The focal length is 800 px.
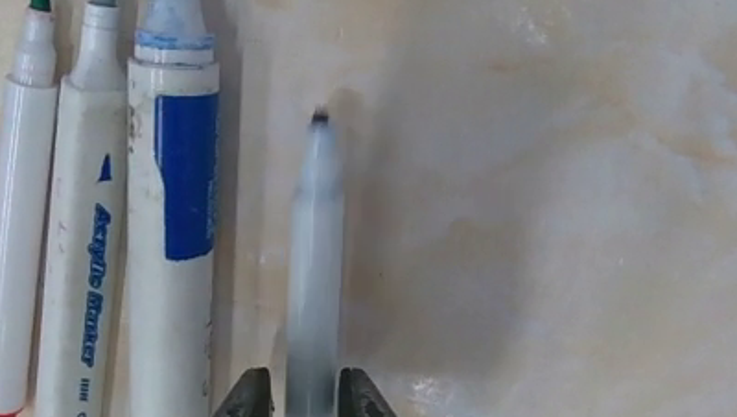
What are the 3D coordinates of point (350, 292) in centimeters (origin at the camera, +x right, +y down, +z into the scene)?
(-0.4, 1.6, 15.0)

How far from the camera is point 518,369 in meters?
0.153

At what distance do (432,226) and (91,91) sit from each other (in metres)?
0.063

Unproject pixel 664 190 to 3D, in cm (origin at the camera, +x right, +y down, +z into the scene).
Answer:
(5.1, -0.3, 14.1)

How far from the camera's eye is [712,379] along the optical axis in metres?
0.152

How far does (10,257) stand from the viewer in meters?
0.143

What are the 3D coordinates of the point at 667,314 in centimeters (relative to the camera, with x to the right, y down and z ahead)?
(5.5, 2.0, 14.8)

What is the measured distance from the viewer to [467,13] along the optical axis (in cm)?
13.4

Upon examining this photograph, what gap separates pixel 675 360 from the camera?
0.495 feet

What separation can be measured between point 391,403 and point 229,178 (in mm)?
55

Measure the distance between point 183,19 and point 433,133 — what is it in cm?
4.6

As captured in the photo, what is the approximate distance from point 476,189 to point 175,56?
0.183 ft

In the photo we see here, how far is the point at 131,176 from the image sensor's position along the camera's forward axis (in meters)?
0.134

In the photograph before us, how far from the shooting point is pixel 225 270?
0.150m

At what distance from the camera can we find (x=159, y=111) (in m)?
0.127

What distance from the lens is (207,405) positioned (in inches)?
5.94
